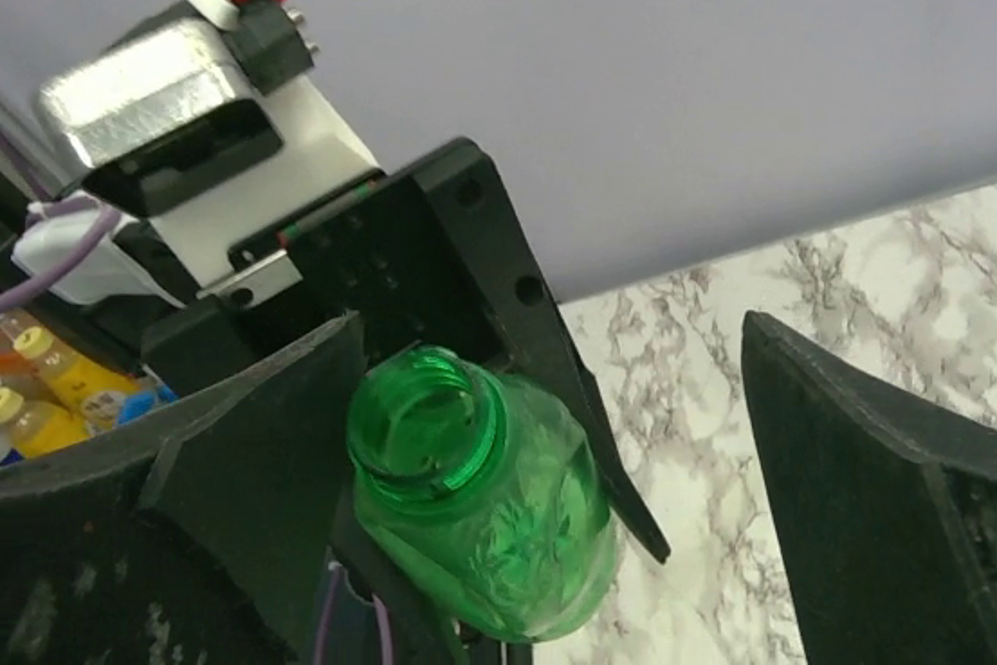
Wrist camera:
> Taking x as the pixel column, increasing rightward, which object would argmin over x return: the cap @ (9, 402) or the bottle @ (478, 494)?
The cap.
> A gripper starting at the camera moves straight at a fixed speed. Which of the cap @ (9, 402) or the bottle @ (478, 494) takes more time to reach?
The cap.
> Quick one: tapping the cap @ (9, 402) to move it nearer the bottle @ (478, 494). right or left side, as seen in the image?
Left.
